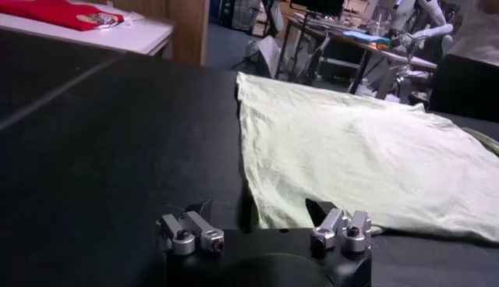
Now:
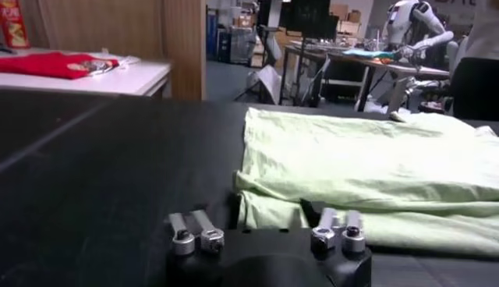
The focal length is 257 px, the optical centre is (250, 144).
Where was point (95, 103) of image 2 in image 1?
[106, 57]
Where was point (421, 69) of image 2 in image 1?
[412, 59]
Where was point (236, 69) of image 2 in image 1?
[237, 35]
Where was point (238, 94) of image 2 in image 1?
[236, 62]
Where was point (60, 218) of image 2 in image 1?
[93, 143]
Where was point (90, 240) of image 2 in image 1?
[117, 159]
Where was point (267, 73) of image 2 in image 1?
[267, 44]
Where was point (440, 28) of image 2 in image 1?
[442, 19]
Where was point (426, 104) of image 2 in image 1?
[416, 94]
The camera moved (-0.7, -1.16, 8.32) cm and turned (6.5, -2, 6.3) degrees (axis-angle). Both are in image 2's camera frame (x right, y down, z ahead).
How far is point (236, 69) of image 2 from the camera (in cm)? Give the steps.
Match in image 1: (237, 35)
Lens distortion: small
Without the rotation = (237, 35) rotated by (-6.5, 2, -6.3) degrees = (236, 70)
Disparity in y = 70 − 69 = 1 px, too small to triangulate
Depth by eye ≈ 562.8 cm
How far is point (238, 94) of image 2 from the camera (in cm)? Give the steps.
Match in image 1: (236, 62)
Lens distortion: small
Without the rotation = (236, 62) rotated by (-6.5, 2, -6.3) degrees = (238, 95)
Disparity in y = 95 − 94 = 1 px, too small to triangulate
Depth by eye ≈ 381.5 cm
